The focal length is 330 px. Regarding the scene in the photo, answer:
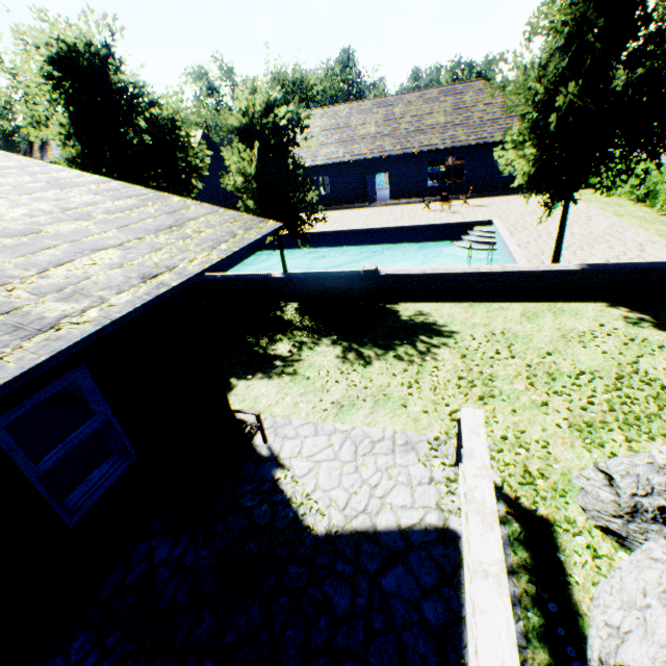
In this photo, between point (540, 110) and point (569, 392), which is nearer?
point (569, 392)

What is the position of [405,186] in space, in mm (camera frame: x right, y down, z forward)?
(5949, -12026, 27391)

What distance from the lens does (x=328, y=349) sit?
27.9 ft

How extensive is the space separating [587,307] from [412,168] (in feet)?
71.6

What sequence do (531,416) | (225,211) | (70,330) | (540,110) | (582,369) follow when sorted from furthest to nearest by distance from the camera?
(540,110) → (582,369) → (531,416) → (225,211) → (70,330)

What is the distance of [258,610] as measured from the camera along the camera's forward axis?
3.75 metres

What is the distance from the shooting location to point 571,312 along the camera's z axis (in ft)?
28.1

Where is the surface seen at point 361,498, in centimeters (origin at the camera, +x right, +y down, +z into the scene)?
(41, 238, 478)

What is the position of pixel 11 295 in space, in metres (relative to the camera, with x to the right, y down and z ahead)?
(-2.49, -0.29, 2.58)

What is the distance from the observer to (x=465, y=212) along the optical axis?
20.6 metres

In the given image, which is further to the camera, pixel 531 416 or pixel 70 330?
pixel 531 416

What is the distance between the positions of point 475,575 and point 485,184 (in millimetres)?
28686

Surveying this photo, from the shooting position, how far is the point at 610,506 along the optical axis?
400 centimetres

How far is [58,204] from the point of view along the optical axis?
433cm

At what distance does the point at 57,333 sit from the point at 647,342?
9862mm

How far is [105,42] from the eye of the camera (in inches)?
412

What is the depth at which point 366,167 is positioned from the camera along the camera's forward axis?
1080 inches

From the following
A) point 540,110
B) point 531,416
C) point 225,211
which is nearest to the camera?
point 225,211

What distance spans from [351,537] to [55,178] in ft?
22.6

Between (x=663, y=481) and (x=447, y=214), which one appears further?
(x=447, y=214)

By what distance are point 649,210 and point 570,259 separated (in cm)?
859

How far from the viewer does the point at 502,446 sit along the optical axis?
17.3 ft

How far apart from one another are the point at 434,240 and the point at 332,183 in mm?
13451
